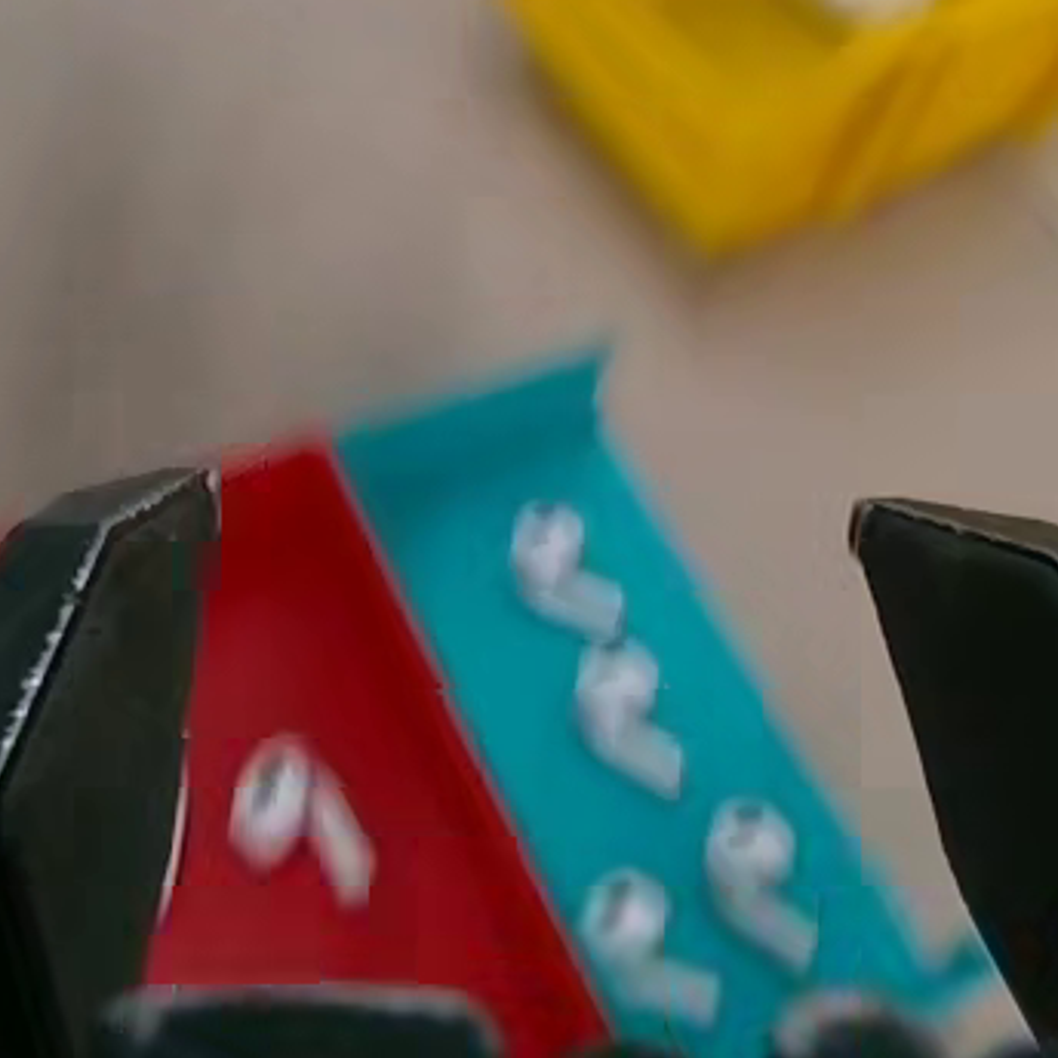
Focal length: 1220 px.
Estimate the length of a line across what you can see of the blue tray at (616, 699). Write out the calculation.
True size ≈ 14.0 cm
Endpoints: (429, 406), (802, 992)
Apparent size = √((802 - 429)² + (992 - 406)²) = 695 px
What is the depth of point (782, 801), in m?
0.258
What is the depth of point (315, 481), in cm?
25.3
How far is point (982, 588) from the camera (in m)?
0.081
